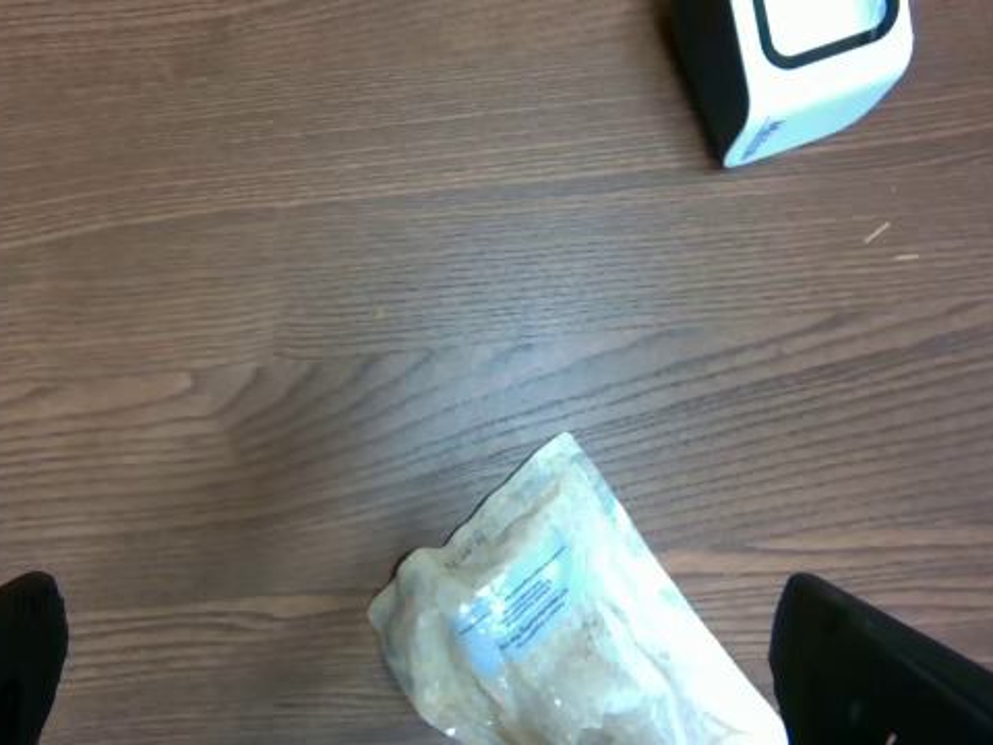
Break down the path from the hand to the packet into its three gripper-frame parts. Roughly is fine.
To bring the fingertips to the packet, the gripper must move 3 inches right, 8 inches down and 6 inches forward.

